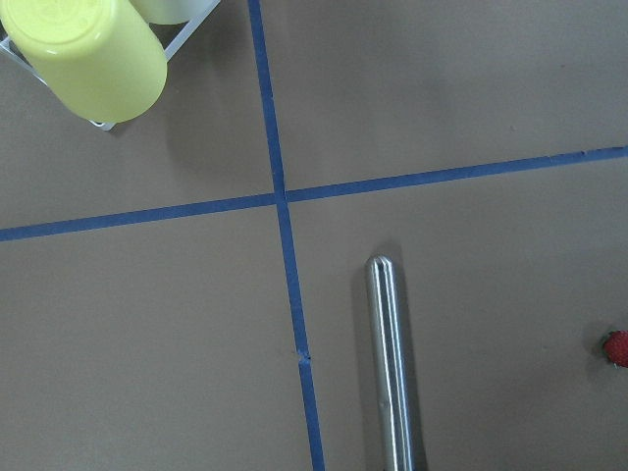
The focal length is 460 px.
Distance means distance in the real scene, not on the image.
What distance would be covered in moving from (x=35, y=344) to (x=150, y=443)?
0.123 meters

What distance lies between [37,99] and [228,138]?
0.159 meters

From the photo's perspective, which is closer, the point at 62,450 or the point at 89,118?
the point at 89,118

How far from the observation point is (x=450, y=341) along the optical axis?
0.386 m

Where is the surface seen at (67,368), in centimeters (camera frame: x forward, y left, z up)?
(37.2, 20.2, -10.7)

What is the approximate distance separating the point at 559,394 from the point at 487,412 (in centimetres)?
6.5

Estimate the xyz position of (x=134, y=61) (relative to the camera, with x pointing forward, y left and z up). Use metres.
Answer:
(0.260, 0.102, 0.101)

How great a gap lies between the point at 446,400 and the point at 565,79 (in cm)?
29.4

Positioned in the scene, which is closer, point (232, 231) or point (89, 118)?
point (89, 118)

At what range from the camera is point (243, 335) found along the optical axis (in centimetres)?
37.9

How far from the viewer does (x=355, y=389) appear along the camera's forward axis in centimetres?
38.2

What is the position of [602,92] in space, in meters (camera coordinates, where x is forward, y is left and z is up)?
(0.396, -0.251, 0.127)

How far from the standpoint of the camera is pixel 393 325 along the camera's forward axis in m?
0.371

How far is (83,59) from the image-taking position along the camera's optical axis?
231mm

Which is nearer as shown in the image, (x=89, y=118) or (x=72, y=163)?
(x=89, y=118)

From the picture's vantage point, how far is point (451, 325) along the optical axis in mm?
386

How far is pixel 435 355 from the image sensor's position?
385mm

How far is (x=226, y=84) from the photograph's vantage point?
15.04 inches

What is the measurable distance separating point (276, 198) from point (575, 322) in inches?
10.90

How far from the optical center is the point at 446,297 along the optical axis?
0.387m

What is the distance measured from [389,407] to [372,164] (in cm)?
20.1
